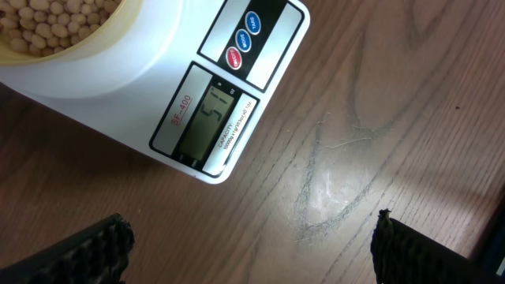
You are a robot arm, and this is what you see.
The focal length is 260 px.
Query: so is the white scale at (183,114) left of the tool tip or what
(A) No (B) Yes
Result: (B)
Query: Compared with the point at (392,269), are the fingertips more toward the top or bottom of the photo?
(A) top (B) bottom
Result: (A)
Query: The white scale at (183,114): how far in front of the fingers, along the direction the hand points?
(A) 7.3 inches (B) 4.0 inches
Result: (B)
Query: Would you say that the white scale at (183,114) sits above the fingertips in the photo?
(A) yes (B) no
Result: (A)
